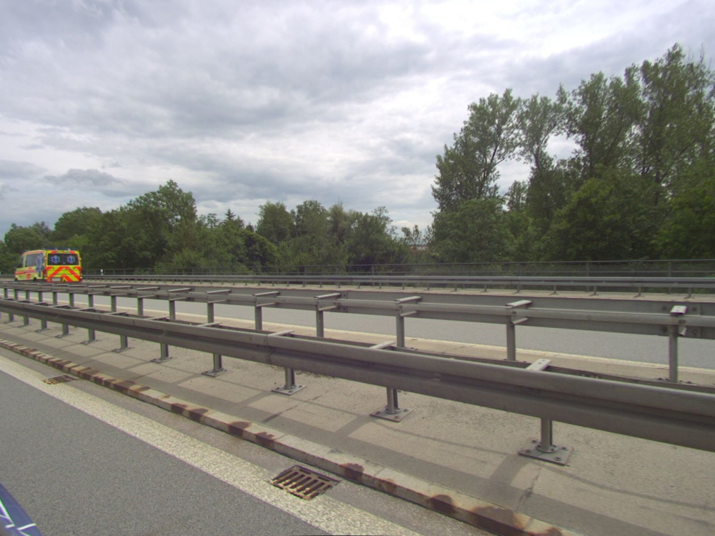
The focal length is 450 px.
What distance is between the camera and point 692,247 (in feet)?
101

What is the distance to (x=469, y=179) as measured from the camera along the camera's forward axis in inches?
2063

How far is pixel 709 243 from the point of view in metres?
29.9

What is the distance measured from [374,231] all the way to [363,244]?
290cm

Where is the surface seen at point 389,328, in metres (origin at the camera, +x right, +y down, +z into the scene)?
(0.57, 1.06, 7.97)

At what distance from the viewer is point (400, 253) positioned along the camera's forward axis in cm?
7394

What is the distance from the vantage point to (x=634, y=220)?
109 feet

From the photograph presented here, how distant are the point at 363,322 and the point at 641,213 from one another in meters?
33.8

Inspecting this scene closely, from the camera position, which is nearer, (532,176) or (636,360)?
(636,360)

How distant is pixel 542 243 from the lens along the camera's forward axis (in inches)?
1691

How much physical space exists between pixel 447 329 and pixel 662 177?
53.4m

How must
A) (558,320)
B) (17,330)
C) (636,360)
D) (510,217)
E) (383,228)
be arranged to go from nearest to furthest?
(558,320)
(636,360)
(17,330)
(510,217)
(383,228)

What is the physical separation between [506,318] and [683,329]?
1.58 metres

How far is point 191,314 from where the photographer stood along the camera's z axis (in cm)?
1078

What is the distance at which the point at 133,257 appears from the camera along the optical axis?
64396 millimetres

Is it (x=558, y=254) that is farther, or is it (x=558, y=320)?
(x=558, y=254)

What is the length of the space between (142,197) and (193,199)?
11.8 meters

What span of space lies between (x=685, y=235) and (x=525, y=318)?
114 ft

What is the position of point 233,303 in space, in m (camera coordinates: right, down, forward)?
(-2.22, 0.62, 7.92)

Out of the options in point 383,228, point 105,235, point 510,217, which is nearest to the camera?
point 510,217

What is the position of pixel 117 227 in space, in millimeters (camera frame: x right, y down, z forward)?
(-35053, -5731, 64059)

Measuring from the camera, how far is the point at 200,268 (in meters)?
49.3

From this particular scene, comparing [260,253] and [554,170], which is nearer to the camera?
[554,170]
